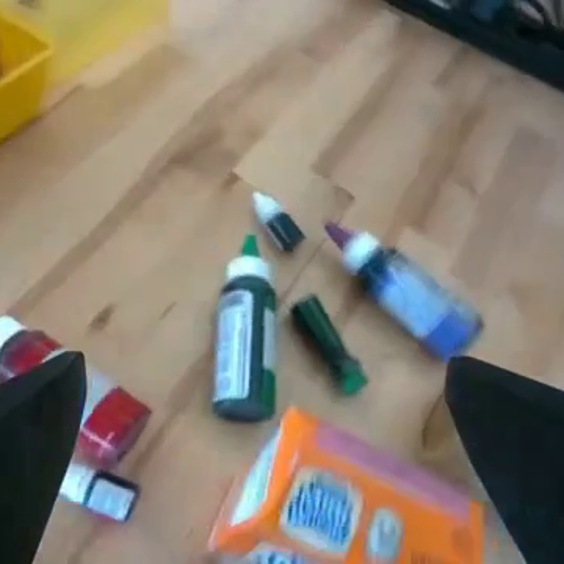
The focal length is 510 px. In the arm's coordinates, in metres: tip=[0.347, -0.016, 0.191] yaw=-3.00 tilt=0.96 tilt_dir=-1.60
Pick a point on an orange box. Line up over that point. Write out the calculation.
Orange box: at (331, 502)
Spot straight below the gripper: (159, 519)
Offset right in the picture ≈ 0.037 m
Offset up in the picture ≈ -0.013 m, ignoring height (the point only appears above the landing spot because of the viewpoint)
Picture right, in the arm's axes = (cos(yaw), sin(yaw)) = (cos(-3.00), sin(-3.00)) = (-0.990, -0.141)
Picture up, in the arm's axes = (-sin(yaw), cos(yaw)) = (0.141, -0.990)
Move = offset right · picture right + offset up · picture up = 0.037 · (-0.990, -0.141) + (-0.013) · (0.141, -0.990) = (-0.038, 0.008) m
Goal = tip + move = (0.347, -0.016) + (-0.038, 0.008) = (0.309, -0.008) m
Length of the move = √((-0.038)² + 0.008²) = 0.039 m
Lined up before the move (within 0.02 m)? 0.039 ≥ 0.02, so no
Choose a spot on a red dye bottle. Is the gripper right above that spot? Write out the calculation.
Red dye bottle: at (14, 347)
Spot straight below the gripper: (159, 519)
Offset right in the picture ≈ -0.083 m
Offset up in the picture ≈ 0.072 m
Picture right, in the arm's axes = (cos(yaw), sin(yaw)) = (cos(-3.00), sin(-3.00)) = (-0.990, -0.141)
Picture up, in the arm's axes = (-sin(yaw), cos(yaw)) = (0.141, -0.990)
Move = offset right · picture right + offset up · picture up = -0.083 · (-0.990, -0.141) + 0.072 · (0.141, -0.990) = (0.092, -0.060) m
Goal = tip + move = (0.347, -0.016) + (0.092, -0.060) = (0.439, -0.076) m
Length of the move = √(0.092² + (-0.060)²) = 0.110 m
Lined up (within 0.02 m)? 0.110 ≥ 0.02, so no
